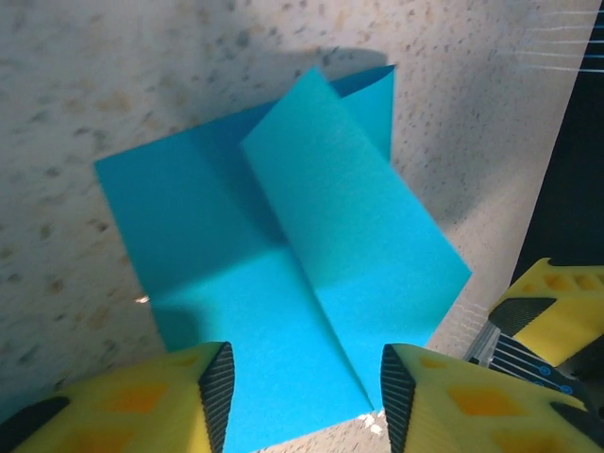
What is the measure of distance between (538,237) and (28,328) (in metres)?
0.72

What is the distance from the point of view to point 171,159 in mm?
73

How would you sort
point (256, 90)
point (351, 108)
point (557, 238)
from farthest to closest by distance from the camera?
point (557, 238), point (351, 108), point (256, 90)

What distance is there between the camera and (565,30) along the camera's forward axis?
0.33 metres

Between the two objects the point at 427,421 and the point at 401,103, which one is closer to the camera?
the point at 427,421

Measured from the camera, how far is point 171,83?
6.9cm

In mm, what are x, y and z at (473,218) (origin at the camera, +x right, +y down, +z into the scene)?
(131, -6, 279)

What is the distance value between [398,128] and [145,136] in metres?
0.10

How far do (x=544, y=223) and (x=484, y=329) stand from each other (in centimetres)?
23.2

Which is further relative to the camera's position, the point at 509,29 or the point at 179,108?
the point at 509,29

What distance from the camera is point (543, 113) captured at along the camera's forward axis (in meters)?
0.37

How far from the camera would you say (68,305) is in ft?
0.22

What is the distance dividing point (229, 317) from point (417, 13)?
0.12 metres

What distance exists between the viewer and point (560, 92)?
41.2 cm

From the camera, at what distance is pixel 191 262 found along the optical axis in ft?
0.27

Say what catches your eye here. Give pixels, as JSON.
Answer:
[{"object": "paper", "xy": [283, 283]}]

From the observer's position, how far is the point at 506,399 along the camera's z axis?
0.209ft

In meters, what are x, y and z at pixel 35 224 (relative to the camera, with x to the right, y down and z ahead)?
(-0.043, 0.000, 0.058)
